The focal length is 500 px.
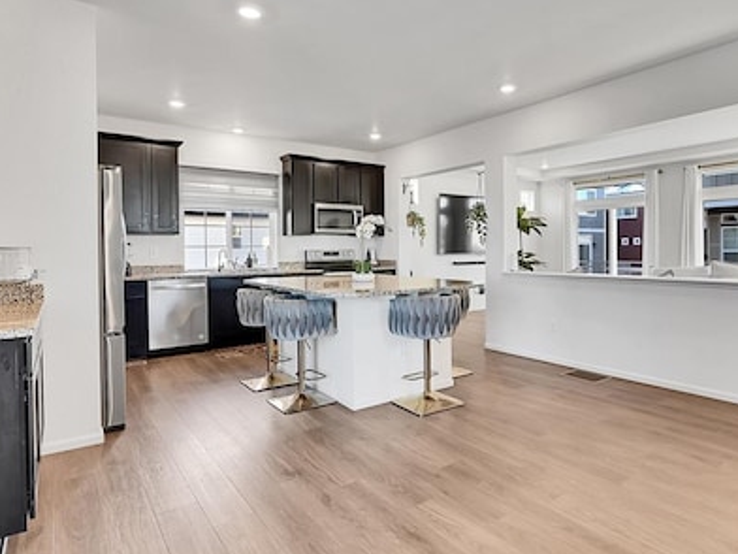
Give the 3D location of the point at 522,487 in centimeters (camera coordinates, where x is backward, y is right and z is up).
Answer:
(-249, 79, -105)

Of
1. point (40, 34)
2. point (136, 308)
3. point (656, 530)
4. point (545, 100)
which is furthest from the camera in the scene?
point (136, 308)

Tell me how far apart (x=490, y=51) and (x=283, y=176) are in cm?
405

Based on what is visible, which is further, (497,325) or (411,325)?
(497,325)

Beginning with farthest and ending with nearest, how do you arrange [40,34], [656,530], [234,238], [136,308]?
[234,238] → [136,308] → [40,34] → [656,530]

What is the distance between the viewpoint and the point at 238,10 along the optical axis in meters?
3.18

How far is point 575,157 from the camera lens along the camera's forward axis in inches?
274

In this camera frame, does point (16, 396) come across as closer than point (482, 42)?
Yes

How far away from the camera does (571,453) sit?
9.33 ft

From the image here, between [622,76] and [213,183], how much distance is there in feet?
16.8

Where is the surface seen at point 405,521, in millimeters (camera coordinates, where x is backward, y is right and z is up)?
(-2271, 182, -1077)

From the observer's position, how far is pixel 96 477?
2899mm

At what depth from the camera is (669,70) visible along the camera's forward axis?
144 inches

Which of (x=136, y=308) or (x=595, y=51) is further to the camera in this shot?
(x=136, y=308)

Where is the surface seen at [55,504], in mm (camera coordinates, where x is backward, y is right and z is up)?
(-2637, -1455, -1062)

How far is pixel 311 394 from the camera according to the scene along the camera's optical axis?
13.8 feet

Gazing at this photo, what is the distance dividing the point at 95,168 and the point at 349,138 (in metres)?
4.05

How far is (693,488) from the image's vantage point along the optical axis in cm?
235

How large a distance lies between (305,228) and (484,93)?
3.27m

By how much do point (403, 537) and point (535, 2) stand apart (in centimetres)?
300

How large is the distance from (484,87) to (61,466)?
4.23 meters

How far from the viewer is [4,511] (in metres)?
2.12

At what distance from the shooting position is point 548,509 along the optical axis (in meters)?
2.27
